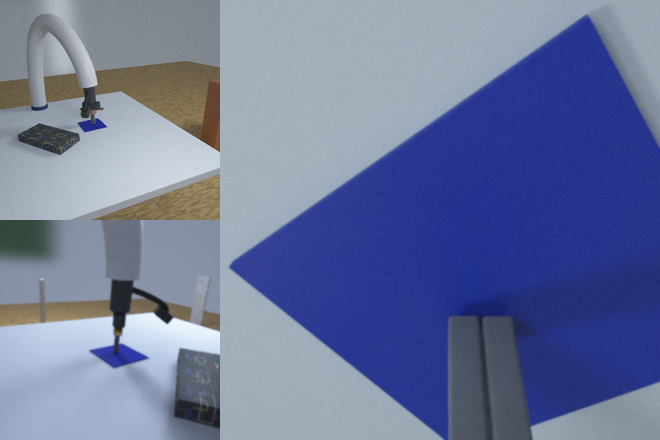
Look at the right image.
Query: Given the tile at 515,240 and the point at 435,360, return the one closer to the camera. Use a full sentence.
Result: From the camera's viewpoint, the closer of the tile at 515,240 and the point at 435,360 is the tile at 515,240.
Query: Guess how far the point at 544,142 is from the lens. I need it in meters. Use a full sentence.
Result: The camera sees the point at 544,142 at a depth of 0.099m.
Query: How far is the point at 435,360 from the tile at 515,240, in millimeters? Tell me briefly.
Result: The point at 435,360 and the tile at 515,240 are 52mm apart.
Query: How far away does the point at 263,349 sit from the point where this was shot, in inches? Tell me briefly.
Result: The point at 263,349 is at a depth of 5.8in.
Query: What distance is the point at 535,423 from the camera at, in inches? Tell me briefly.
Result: The point at 535,423 is at a depth of 6.2in.
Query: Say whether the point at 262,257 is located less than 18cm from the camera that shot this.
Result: yes
